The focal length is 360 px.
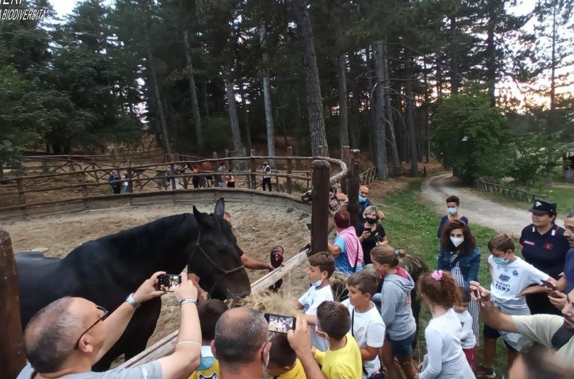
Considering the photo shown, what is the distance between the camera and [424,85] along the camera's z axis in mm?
30666

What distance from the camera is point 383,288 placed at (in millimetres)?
2909

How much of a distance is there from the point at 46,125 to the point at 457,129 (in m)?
21.6

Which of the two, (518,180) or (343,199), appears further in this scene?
(518,180)

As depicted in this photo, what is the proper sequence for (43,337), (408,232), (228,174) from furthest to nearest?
(228,174), (408,232), (43,337)

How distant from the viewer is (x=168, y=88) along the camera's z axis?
31.3m

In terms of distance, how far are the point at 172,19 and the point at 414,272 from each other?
23767 mm

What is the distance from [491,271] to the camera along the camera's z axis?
3356 millimetres

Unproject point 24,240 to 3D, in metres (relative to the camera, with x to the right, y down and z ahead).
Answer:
(-6.46, 1.24, 9.17)

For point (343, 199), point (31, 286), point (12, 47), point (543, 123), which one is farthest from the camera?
point (543, 123)

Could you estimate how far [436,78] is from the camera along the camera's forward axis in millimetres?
29062

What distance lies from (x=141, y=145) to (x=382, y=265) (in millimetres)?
31867

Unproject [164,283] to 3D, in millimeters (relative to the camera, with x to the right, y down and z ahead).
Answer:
(-698, 531, 2100)

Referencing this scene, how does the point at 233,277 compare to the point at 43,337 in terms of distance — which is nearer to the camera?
the point at 43,337

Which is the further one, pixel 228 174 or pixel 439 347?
pixel 228 174

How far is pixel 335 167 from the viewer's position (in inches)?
442

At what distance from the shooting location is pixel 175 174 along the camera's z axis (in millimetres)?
12784

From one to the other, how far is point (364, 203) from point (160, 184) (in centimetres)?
1105

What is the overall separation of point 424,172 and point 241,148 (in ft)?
49.2

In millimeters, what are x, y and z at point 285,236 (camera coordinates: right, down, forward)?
(-14, 985, 7605)

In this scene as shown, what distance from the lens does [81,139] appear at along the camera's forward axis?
75.4 feet

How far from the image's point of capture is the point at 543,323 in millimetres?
2224

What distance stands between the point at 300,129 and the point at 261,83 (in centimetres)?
526
